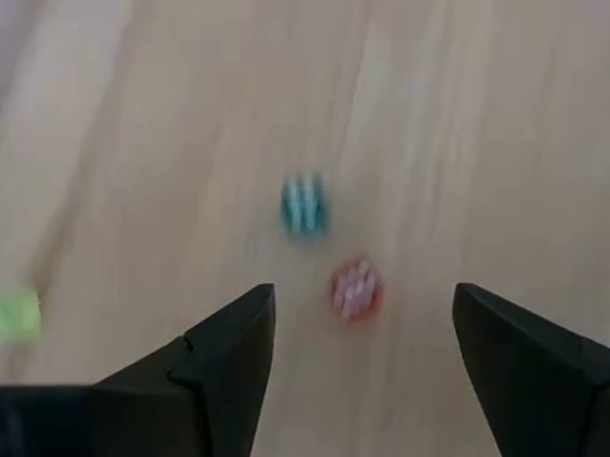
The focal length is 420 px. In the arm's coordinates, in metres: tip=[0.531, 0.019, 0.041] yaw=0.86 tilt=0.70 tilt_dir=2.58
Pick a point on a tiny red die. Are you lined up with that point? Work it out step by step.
Tiny red die: at (357, 291)
Going straight down, the gripper lands at: (366, 317)
Gap right in the image ≈ -0.003 m
Gap up in the image ≈ 0.008 m
Image right, in the arm's axes = (cos(yaw), sin(yaw)) = (cos(0.86), sin(0.86)) = (0.652, 0.758)
Image up, in the arm's axes = (-sin(yaw), cos(yaw)) = (-0.758, 0.652)
Move = gap right · image right + gap up · image up = -0.003 · (0.652, 0.758) + 0.008 · (-0.758, 0.652) = (-0.008, 0.003) m
Target = tip + move = (0.531, 0.019) + (-0.008, 0.003) = (0.523, 0.022) m
Length of the move = √((-0.008)² + 0.003²) = 0.009 m
Lined up (within 0.02 m)? 0.009 < 0.02, so yes
